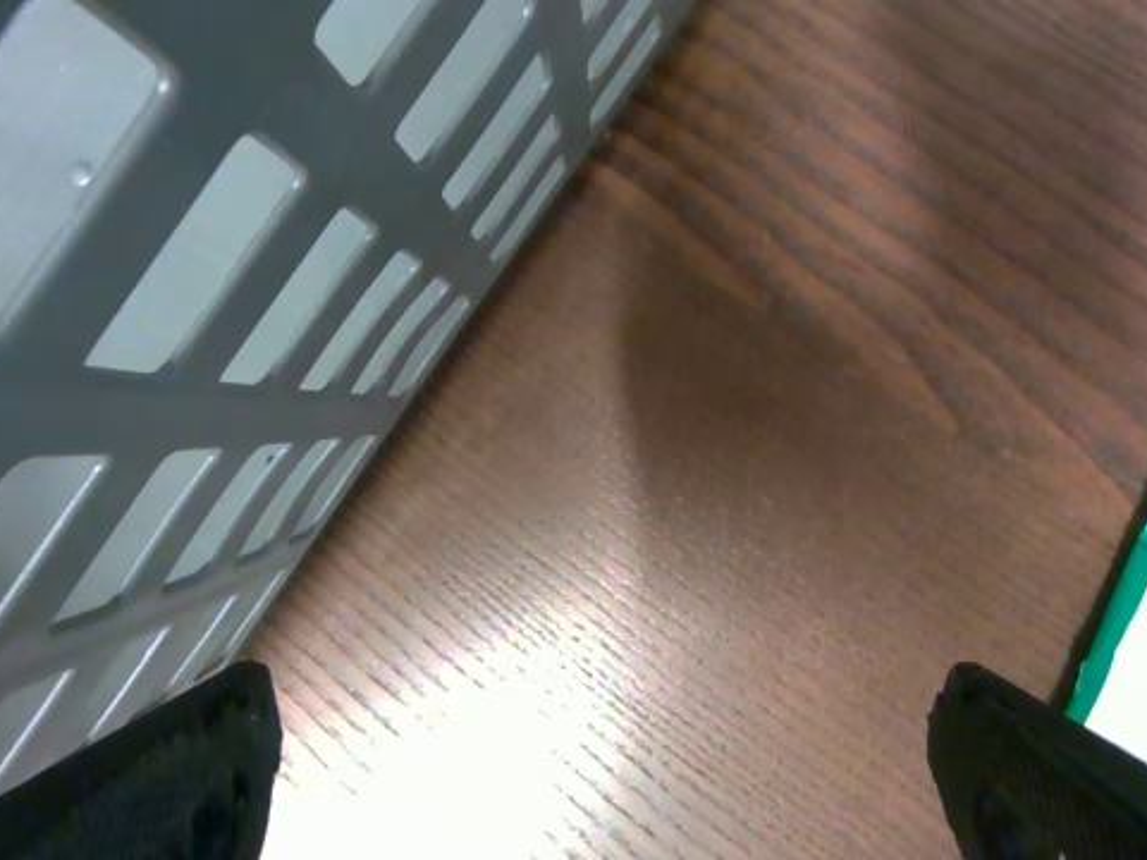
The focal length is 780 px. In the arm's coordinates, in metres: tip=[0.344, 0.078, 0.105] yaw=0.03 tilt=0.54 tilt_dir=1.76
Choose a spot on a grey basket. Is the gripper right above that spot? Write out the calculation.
Grey basket: pixel (51, 381)
Going straight down, the gripper lands at: (636, 590)
Error right in the image ≈ -0.059 m
Error up in the image ≈ 0.038 m
Image right, in the arm's axes = (cos(yaw), sin(yaw)) = (cos(0.03), sin(0.03)) = (1.000, 0.030)
Image up, in the arm's axes = (-sin(yaw), cos(yaw)) = (-0.030, 1.000)
Move = error right × image right + error up × image up = -0.059 × (1.000, 0.030) + 0.038 × (-0.030, 1.000) = (-0.060, 0.036) m
Target = tip + move = (0.344, 0.078) + (-0.060, 0.036) = (0.284, 0.114) m
Distance to move = √((-0.060)² + 0.036²) = 0.070 m
Lined up (within 0.02 m)? 0.070 ≥ 0.02, so no
